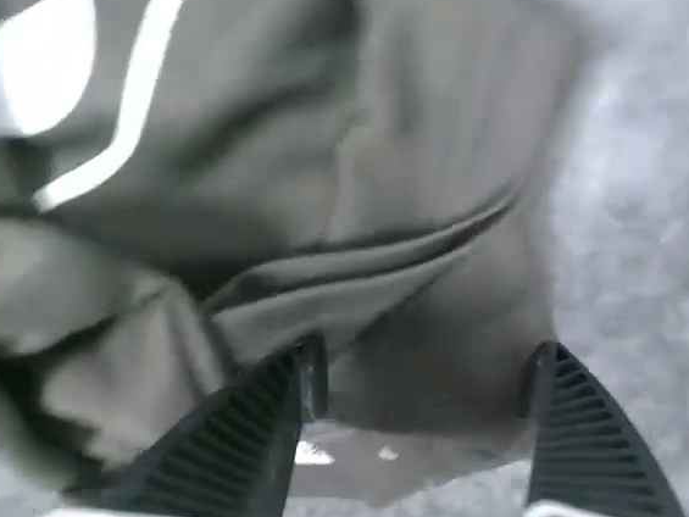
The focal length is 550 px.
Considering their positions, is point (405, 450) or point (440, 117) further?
point (405, 450)

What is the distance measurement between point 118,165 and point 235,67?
0.119ft

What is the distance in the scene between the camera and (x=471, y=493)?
17.1 cm

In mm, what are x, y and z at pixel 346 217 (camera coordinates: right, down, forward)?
(1, -10, 133)

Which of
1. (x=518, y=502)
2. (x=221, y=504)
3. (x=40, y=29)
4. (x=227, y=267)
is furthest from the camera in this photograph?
(x=518, y=502)

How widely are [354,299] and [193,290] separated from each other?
41 mm

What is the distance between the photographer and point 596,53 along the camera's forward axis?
12.3 centimetres

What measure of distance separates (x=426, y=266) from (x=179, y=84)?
0.229 ft

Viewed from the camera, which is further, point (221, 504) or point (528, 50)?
point (528, 50)

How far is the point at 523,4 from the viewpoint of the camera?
11.4 centimetres

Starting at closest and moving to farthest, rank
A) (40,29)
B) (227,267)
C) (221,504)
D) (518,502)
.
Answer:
(221,504) < (40,29) < (227,267) < (518,502)

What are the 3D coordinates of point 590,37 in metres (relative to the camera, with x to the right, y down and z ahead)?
(0.054, -0.049, 0.121)

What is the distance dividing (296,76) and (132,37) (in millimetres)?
35

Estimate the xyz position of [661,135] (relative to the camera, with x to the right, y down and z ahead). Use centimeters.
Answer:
(7.5, -2.9, 13.1)

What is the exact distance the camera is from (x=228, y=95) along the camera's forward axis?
120mm

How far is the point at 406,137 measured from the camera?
0.124 metres

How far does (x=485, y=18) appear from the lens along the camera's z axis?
113mm

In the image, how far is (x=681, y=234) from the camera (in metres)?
0.142

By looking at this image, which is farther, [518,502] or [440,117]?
[518,502]

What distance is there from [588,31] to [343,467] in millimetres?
131

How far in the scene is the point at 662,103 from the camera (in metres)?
0.128

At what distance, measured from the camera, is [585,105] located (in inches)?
4.99
